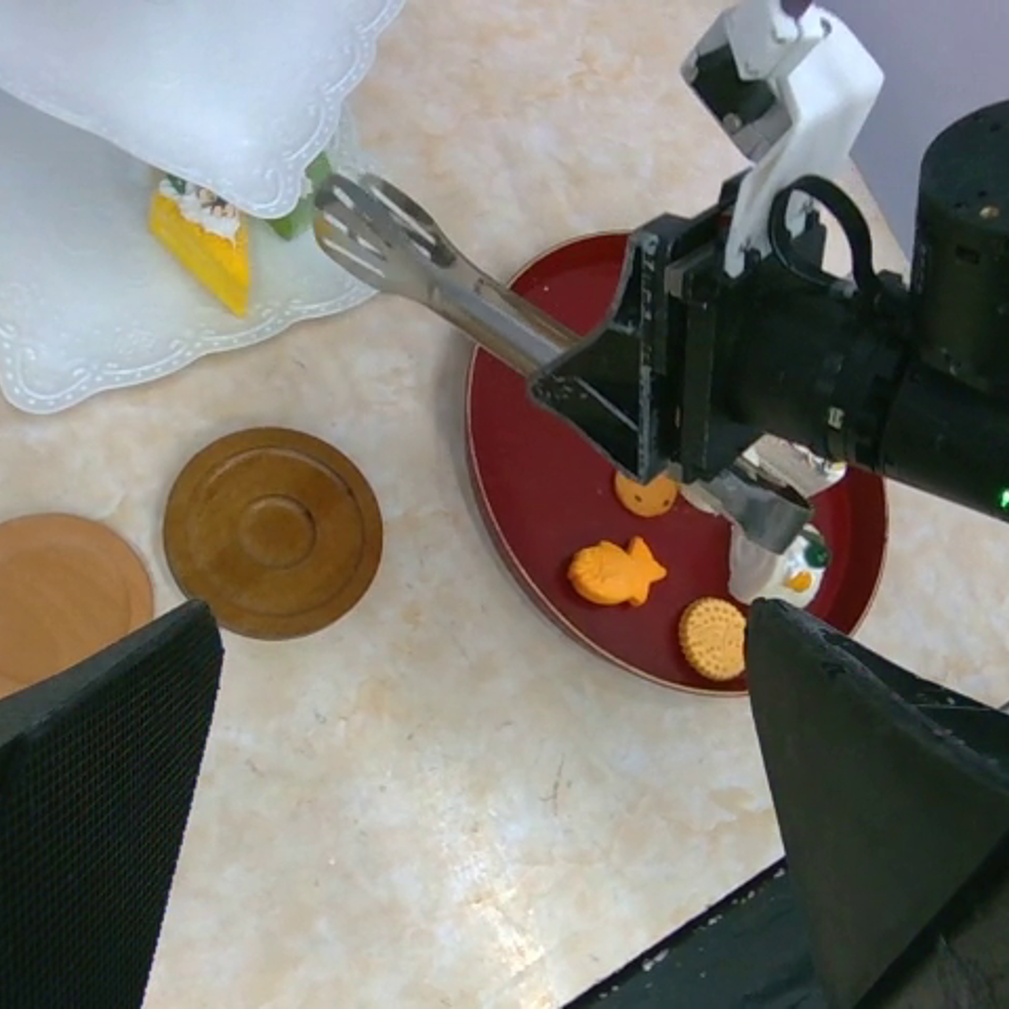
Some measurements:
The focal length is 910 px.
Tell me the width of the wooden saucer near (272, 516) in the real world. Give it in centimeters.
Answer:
10.8 cm
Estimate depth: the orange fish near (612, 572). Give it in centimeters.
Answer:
51.2 cm
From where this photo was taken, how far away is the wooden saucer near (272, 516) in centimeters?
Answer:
46.2 cm
